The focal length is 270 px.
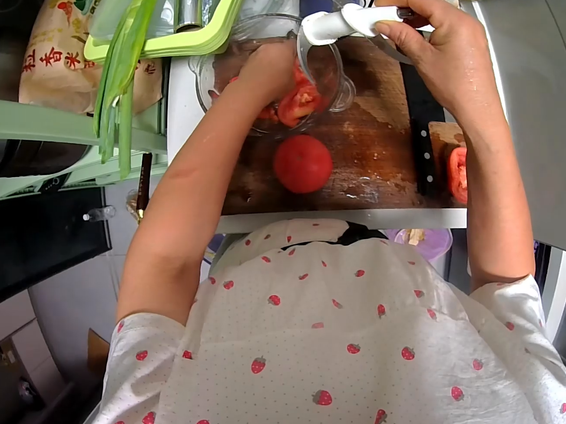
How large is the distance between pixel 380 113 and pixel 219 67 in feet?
0.908

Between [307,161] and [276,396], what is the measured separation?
0.949 ft

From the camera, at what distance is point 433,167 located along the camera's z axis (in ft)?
1.225

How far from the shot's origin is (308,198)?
16.38 inches

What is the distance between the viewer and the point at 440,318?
0.160 m

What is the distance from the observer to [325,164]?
36.0cm

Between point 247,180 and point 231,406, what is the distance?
34.6 centimetres

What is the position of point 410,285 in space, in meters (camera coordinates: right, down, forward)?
(0.102, 0.057, 0.192)

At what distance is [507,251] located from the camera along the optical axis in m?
0.182

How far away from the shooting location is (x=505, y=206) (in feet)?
0.550

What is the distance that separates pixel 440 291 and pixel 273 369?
0.158 m

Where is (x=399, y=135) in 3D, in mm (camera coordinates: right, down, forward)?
(184, -127, 388)

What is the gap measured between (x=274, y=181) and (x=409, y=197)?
0.714 feet

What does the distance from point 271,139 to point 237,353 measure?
344 mm

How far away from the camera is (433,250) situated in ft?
3.907

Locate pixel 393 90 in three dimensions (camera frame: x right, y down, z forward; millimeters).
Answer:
(175, -204, 381)

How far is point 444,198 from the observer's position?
392 millimetres

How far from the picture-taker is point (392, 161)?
395 millimetres
